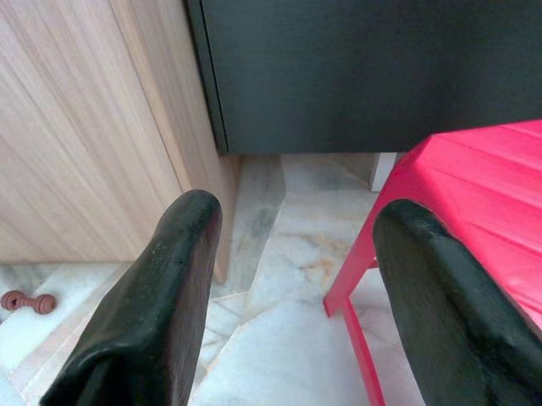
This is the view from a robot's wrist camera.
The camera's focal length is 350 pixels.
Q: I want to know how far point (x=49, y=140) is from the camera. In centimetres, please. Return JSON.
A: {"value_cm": 44.1}
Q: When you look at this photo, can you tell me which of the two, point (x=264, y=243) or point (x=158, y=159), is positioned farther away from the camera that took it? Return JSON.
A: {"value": "point (x=264, y=243)"}
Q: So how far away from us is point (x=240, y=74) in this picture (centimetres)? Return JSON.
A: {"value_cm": 54.3}
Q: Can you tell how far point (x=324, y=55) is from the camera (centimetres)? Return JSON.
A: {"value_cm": 51.8}
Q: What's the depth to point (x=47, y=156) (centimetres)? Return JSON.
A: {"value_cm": 46.4}
